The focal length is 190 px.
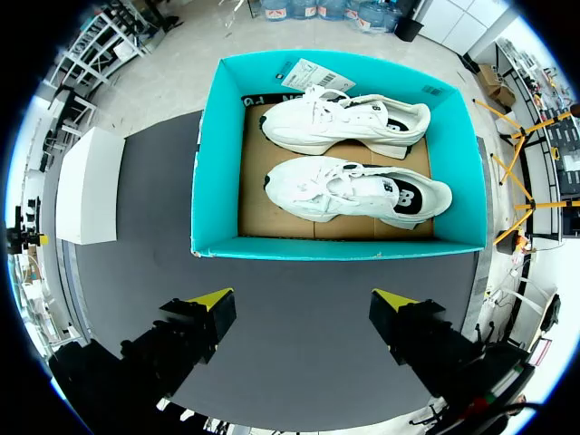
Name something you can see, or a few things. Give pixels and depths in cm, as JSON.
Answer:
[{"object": "paper tag", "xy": [308, 73], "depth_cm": 23.7}]

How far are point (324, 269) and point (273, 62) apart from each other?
36.4 centimetres

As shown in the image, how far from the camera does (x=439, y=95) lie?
8.77 inches

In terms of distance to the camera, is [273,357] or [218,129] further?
[273,357]

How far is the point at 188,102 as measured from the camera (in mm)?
338

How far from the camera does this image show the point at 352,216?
33.5 cm

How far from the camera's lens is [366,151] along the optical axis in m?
0.337

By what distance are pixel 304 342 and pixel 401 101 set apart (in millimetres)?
525

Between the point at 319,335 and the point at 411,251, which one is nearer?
the point at 411,251

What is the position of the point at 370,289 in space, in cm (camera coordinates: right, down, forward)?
(13.2, 13.1, 34.4)

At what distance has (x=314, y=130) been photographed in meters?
0.268

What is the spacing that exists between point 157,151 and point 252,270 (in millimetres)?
374

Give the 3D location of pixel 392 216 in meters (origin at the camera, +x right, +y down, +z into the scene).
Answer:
(0.122, -0.009, 0.240)

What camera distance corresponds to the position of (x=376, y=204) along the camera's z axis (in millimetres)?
233

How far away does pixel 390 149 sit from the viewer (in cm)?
31.5

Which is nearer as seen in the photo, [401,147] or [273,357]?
[401,147]

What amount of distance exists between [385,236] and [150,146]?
58.9cm

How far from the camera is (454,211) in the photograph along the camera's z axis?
0.263m
